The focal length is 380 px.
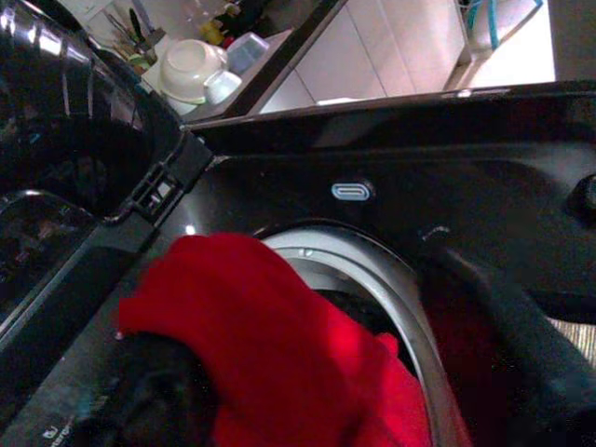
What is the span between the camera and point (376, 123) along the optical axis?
274 millimetres

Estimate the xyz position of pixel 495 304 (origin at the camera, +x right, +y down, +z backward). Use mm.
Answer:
(35, 15, -69)

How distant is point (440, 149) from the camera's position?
10.06 inches

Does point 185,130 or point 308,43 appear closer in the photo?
point 185,130

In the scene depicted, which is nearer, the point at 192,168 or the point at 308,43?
the point at 192,168

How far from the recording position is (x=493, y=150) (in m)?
0.23

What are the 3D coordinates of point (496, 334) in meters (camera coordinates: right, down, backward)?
(0.034, 0.020, -0.066)

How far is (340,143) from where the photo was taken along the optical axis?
31.3cm

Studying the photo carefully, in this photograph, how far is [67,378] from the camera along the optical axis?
15.17 inches

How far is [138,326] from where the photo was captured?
68mm

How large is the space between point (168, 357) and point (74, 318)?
15.19 inches

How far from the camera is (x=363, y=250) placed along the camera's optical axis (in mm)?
398

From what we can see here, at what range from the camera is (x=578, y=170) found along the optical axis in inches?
8.12

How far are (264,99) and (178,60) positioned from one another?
11.50 inches

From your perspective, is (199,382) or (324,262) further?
(324,262)

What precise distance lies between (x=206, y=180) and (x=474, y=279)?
40.6 centimetres

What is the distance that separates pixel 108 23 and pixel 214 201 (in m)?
1.16

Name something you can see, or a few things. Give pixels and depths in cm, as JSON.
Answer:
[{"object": "small silver badge", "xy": [353, 191], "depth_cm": 34.1}]
